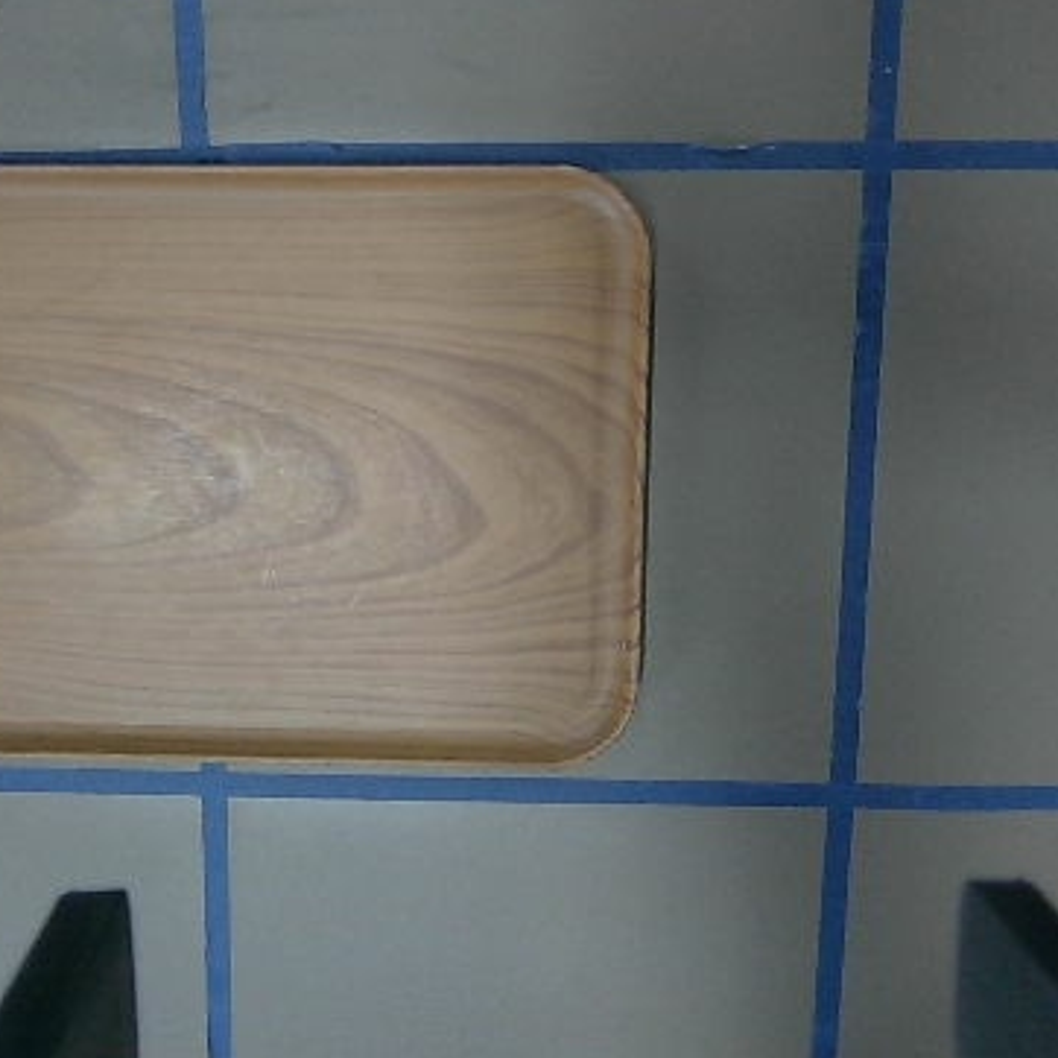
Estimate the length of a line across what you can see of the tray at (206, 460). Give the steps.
Real span ≈ 22.2 cm
Edges: (218, 751), (221, 169)
Apparent span = √((221 - 218)² + (751 - 169)²) = 582 px
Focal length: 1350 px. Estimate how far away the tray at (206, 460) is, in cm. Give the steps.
Distance = focal length × real span / apparent span = 1350 × 22.2 / 582 = 51.5 cm
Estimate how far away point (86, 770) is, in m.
0.530
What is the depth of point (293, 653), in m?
0.518
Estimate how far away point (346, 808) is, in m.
0.529
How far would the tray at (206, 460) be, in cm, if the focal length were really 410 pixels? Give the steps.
Distance = focal length × real span / apparent span = 410 × 22.2 / 582 = 15.6 cm
